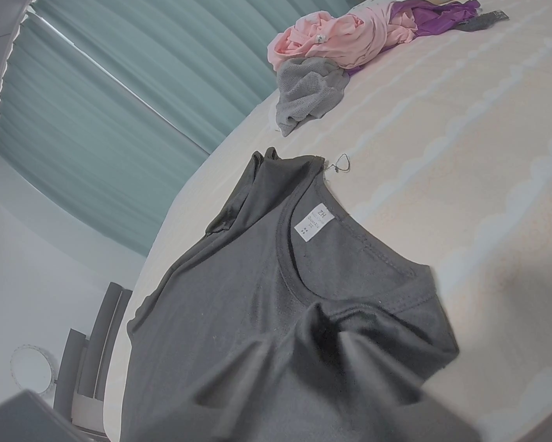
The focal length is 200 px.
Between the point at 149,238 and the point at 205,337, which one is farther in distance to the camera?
the point at 149,238

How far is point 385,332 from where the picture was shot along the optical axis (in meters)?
0.061

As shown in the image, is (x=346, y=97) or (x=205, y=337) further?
(x=346, y=97)

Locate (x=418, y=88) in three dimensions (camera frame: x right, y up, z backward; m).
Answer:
(0.158, 0.156, -0.173)

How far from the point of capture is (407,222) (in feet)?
0.372

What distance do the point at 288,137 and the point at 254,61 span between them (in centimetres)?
126.2

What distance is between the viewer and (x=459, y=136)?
11.0 centimetres

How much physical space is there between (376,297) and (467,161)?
0.367ft

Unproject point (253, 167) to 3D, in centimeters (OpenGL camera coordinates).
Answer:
(-2.8, 6.6, -24.8)

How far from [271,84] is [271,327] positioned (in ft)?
5.089

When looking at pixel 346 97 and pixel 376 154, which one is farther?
pixel 346 97

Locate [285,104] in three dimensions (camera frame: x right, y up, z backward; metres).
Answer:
(0.014, 0.219, -0.353)

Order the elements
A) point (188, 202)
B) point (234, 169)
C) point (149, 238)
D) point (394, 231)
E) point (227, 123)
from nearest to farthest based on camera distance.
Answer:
point (394, 231), point (234, 169), point (188, 202), point (227, 123), point (149, 238)

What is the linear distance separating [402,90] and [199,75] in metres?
1.500

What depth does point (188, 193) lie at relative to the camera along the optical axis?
95.7 cm

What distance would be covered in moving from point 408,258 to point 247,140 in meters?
0.620

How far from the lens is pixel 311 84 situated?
30.8 cm

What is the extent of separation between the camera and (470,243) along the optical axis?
0.078m

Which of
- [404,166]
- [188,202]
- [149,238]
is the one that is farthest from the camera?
[149,238]

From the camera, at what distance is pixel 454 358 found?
0.188ft

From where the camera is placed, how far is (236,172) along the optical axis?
473 millimetres

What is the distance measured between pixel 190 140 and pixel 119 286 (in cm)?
172.6

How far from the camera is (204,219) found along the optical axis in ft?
1.477
